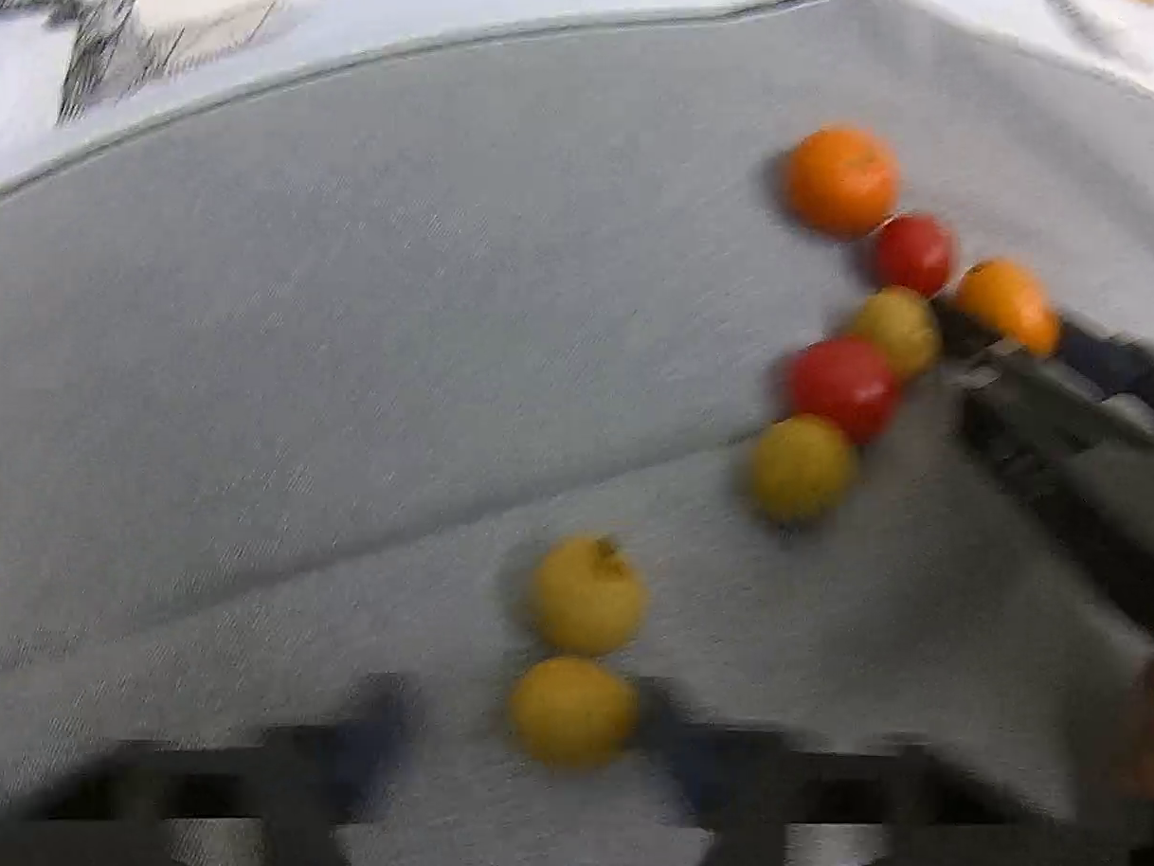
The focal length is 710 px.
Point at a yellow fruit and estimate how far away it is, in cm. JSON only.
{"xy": [573, 711], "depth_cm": 14.0}
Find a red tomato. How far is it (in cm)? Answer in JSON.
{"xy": [843, 387], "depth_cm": 16.4}
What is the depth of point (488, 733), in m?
0.153
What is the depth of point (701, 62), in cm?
22.6
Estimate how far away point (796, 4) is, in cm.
23.6
